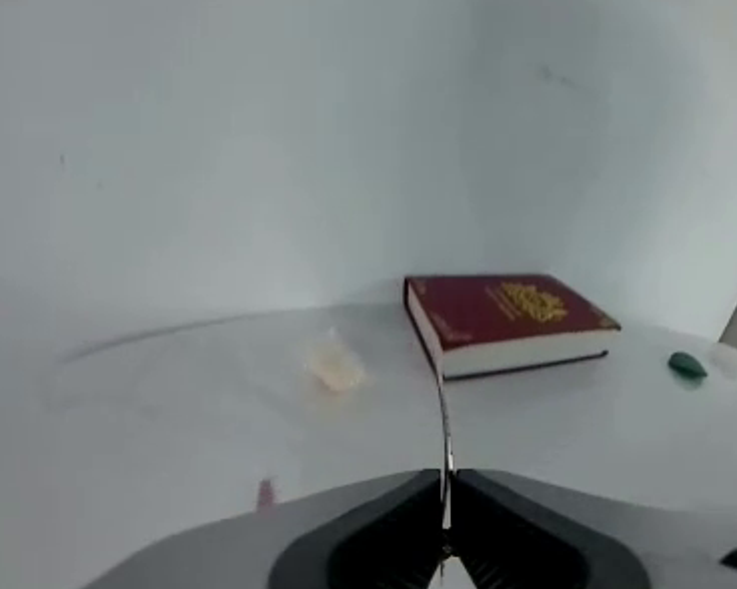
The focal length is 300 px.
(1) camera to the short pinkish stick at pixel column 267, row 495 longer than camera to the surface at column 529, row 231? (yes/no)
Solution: No.
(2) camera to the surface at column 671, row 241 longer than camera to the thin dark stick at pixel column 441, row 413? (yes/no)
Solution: Yes.
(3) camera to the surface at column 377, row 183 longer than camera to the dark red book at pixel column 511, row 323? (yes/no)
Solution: Yes.
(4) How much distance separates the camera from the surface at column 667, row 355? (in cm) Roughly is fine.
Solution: Approx. 27 centimeters.
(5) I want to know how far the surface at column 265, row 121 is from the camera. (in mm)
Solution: Approx. 293 millimeters.
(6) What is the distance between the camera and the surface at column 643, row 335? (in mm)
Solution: Approx. 311 millimeters.
